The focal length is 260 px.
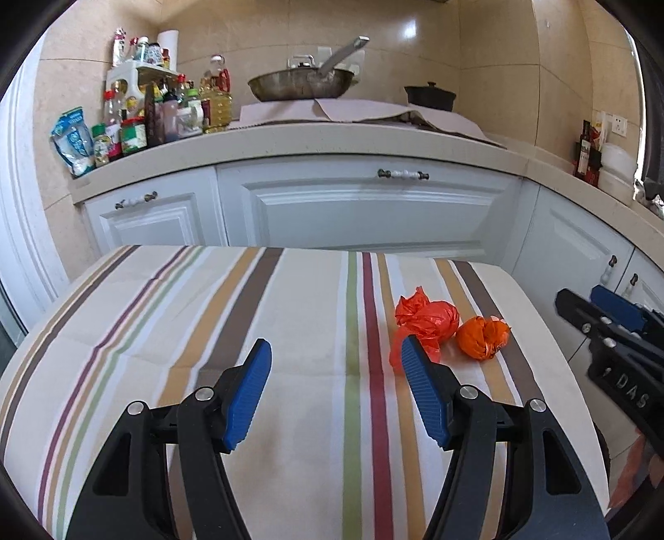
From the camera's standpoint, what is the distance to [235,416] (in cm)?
7.0

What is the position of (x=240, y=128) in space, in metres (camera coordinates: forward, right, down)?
(0.442, -0.201, -0.317)

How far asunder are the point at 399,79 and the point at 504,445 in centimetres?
118.1

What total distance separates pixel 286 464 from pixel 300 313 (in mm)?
154

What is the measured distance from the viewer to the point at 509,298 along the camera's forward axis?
286mm

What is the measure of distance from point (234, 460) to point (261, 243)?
1.584 ft

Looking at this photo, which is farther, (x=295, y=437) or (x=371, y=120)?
(x=371, y=120)

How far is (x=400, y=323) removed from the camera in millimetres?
207

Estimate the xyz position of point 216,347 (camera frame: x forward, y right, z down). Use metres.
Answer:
(0.218, -0.113, 0.065)

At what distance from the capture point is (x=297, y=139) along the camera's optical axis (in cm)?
42.2

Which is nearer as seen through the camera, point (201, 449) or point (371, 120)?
point (201, 449)

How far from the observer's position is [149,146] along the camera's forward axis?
1.390ft

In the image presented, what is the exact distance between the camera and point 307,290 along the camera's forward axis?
29.5 centimetres

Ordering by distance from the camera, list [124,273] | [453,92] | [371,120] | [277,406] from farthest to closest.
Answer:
[453,92] → [371,120] → [124,273] → [277,406]

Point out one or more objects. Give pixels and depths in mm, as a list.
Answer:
- orange wrapper ball (483, 342): 194 mm
- red plastic bag wad (428, 320): 195 mm
- dark pot (430, 96): 619 mm
- wok (300, 85): 511 mm

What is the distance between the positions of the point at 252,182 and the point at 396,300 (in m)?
0.37

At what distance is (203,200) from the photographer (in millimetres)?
460

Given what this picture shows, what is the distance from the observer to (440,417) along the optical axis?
0.227 feet
